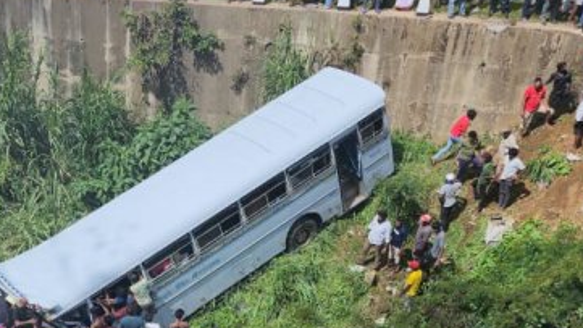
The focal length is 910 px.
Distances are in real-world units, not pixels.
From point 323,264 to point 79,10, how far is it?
8634mm

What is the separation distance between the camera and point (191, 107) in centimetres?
1949

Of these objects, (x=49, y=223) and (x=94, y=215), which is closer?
(x=94, y=215)

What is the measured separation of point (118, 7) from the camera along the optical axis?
19918 mm

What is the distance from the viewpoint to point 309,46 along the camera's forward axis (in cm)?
1906

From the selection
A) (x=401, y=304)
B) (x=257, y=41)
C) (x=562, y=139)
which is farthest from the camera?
(x=257, y=41)

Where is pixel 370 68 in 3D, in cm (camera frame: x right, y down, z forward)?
(151, -186, 1889)

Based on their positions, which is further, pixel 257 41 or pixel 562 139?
pixel 257 41

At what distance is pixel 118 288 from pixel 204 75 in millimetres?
7560

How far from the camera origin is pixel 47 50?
20608mm

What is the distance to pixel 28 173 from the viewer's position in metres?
19.1

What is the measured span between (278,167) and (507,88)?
5.28 m

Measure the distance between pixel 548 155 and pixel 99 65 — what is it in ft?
32.2

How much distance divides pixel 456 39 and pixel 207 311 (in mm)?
7172

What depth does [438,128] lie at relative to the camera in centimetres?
1859

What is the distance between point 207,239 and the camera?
14366 mm

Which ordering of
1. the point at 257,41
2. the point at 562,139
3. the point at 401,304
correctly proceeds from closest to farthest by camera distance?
the point at 401,304 < the point at 562,139 < the point at 257,41

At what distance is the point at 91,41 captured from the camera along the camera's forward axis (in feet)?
66.7

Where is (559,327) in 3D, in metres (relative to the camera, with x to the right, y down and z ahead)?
(3.32, 2.07, 12.01)

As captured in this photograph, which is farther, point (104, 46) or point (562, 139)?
point (104, 46)

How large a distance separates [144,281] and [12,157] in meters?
7.13

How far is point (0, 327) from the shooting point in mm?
12366

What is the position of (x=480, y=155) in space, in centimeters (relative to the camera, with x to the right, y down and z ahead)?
(307, -10, 1591)
